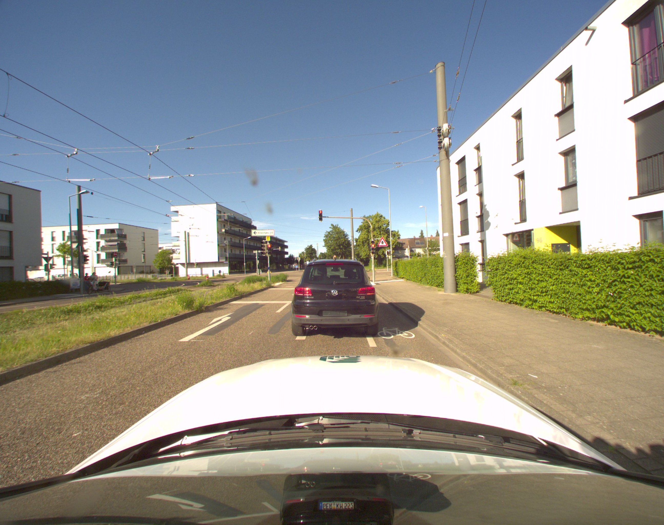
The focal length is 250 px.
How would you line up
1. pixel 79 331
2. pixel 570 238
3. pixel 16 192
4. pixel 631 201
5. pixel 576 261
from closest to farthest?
pixel 576 261 < pixel 79 331 < pixel 631 201 < pixel 570 238 < pixel 16 192

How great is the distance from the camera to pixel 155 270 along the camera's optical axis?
69.9 metres

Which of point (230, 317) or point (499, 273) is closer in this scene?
point (230, 317)

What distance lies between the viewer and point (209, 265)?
58659mm

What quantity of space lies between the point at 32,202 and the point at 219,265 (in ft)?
123

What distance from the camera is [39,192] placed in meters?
22.1

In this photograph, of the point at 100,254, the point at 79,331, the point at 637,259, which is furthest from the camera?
the point at 100,254

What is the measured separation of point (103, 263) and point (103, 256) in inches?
81.5

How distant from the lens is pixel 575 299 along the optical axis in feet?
18.3

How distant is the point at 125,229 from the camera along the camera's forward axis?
61.1 metres

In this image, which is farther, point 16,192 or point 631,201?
point 16,192

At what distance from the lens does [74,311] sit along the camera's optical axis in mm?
9217

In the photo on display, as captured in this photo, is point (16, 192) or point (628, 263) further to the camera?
point (16, 192)

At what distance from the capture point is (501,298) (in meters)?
8.26

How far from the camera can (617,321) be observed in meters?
4.84

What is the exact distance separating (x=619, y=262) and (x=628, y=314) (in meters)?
0.94

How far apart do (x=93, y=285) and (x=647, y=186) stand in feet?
105

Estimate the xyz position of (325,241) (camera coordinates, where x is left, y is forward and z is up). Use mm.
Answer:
(3068, 70548, 5497)

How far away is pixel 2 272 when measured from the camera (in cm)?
1954

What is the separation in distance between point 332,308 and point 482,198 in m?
14.6

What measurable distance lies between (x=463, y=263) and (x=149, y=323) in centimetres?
1098

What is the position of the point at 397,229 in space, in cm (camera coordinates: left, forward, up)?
(-1251, 5094, 635)

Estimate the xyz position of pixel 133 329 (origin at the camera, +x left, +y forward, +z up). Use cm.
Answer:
(464, 568, -153)
